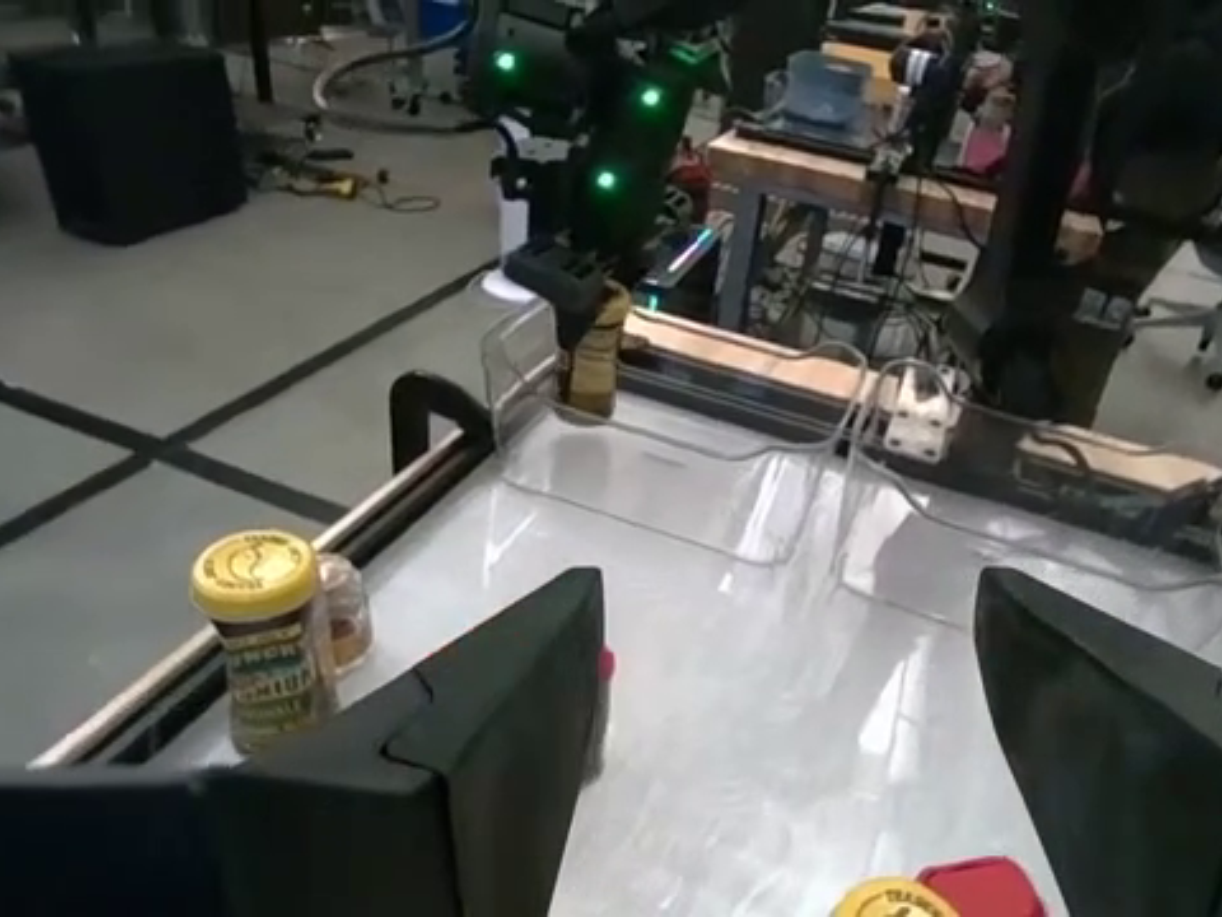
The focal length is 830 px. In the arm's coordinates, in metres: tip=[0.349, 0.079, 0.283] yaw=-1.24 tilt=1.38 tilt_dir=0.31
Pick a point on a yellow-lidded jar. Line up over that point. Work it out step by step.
Yellow-lidded jar: at (260, 625)
Going straight down, the gripper lands: below the image
Offset right in the image: about -0.187 m
Offset up in the image: about 0.178 m
Image right, in the arm's axes = (cos(yaw), sin(yaw)) = (cos(-1.24), sin(-1.24)) = (0.325, -0.946)
Image up, in the arm's axes = (-sin(yaw), cos(yaw)) = (0.946, 0.325)
Move = offset right * image right + offset up * image up = -0.187 * (0.325, -0.946) + 0.178 * (0.946, 0.325) = (0.108, 0.235) m
Goal = tip + move = (0.349, 0.079) + (0.108, 0.235) = (0.457, 0.314) m
Distance to move = sqrt(0.108^2 + 0.235^2) = 0.259 m
Lined up already (within 0.02 m)? 0.259 >= 0.02, so no
